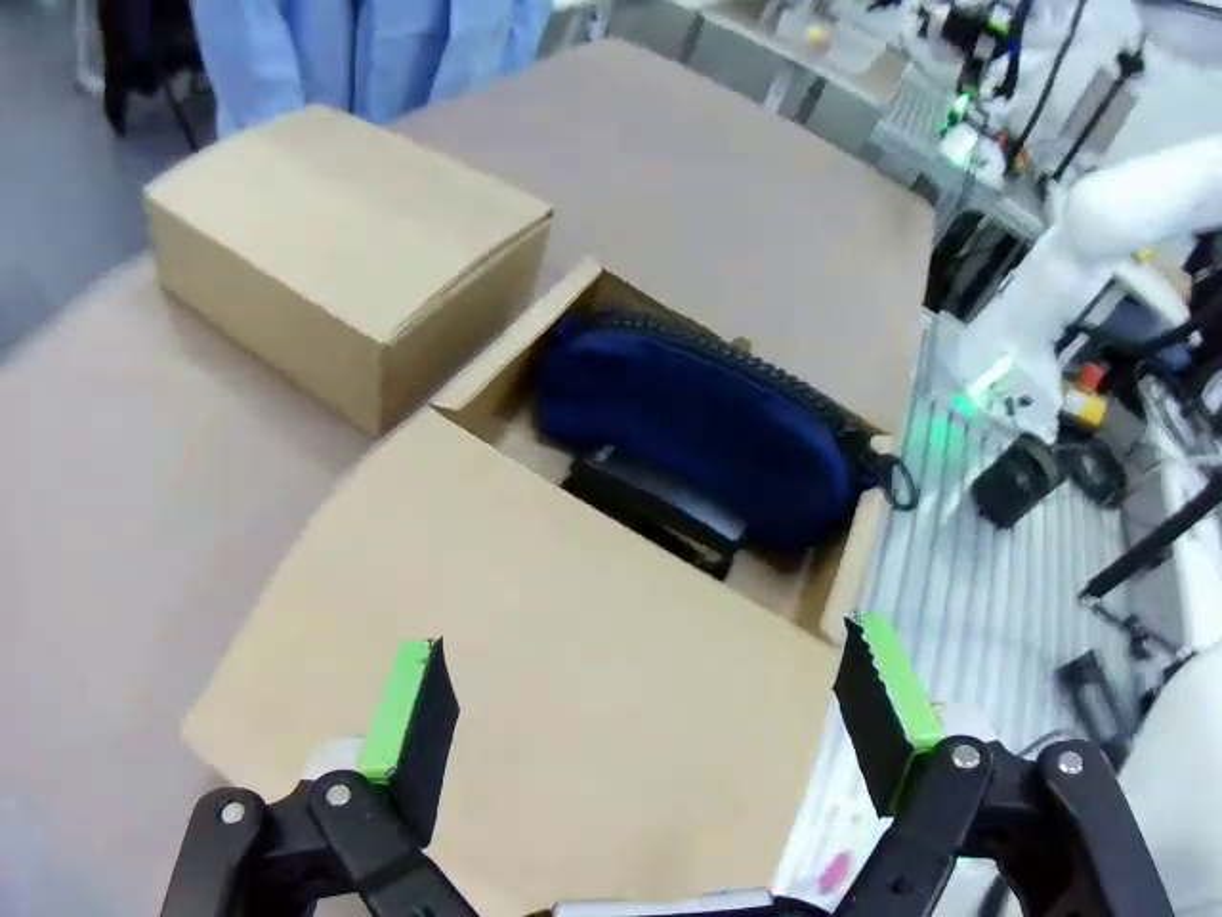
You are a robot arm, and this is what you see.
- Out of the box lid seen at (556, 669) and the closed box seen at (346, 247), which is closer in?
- the box lid
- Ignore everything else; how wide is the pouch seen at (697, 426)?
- 8.8 cm
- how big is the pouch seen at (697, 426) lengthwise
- 21.3 cm
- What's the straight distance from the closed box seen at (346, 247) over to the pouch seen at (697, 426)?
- 24.0 cm
